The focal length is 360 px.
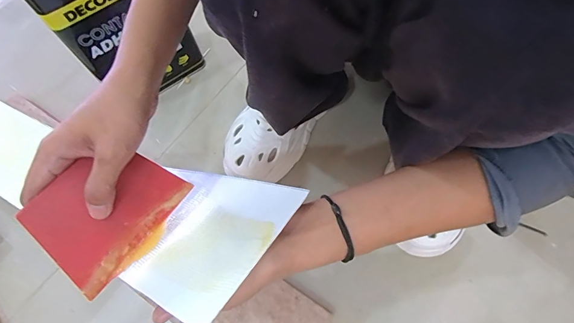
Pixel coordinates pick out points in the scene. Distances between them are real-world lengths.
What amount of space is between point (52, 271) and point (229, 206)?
370 millimetres

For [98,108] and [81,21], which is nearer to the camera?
[98,108]

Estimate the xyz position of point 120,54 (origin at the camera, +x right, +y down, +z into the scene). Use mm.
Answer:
(-134, -86, 293)

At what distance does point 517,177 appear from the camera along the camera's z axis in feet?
0.85

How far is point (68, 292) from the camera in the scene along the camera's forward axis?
50.9 centimetres

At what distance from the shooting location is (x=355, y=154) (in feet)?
1.83

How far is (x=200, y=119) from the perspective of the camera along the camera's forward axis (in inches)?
24.09

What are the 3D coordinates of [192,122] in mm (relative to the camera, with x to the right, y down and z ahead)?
(-158, -65, 609)

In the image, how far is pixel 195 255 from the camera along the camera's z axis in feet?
0.93

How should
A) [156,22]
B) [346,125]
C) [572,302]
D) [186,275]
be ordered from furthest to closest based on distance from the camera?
[346,125], [572,302], [156,22], [186,275]

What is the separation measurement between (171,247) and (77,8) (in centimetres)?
34.3

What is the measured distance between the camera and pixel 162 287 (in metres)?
0.27

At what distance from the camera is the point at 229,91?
0.63m

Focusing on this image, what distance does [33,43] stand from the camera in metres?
0.74

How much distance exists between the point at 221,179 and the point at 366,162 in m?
0.27

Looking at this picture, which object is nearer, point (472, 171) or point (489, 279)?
point (472, 171)

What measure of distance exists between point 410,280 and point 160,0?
0.42m

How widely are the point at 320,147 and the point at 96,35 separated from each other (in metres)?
0.35

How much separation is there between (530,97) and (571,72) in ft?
0.05

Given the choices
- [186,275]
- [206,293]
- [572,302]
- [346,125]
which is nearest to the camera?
[206,293]

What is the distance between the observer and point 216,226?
301mm

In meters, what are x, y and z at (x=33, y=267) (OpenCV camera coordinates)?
(-0.362, 0.152, 0.525)

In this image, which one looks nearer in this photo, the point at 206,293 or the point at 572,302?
the point at 206,293
